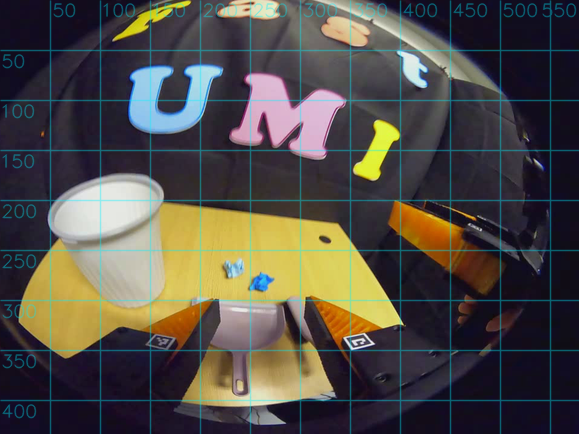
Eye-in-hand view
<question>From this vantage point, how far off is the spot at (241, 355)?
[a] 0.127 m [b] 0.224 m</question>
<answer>[b] 0.224 m</answer>
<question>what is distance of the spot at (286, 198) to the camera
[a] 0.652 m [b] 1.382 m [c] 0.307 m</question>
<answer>[a] 0.652 m</answer>
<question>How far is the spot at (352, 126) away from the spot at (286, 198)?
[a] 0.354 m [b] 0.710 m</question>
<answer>[a] 0.354 m</answer>
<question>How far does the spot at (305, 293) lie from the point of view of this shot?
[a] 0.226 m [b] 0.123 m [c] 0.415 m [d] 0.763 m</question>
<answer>[c] 0.415 m</answer>
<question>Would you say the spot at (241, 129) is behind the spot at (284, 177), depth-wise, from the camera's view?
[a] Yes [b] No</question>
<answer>[b] No</answer>
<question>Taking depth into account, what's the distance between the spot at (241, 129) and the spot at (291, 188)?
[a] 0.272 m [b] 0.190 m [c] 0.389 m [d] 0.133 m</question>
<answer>[a] 0.272 m</answer>
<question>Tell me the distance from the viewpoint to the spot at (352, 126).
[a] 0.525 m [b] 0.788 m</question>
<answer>[a] 0.525 m</answer>
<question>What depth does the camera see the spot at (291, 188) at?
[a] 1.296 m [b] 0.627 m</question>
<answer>[b] 0.627 m</answer>
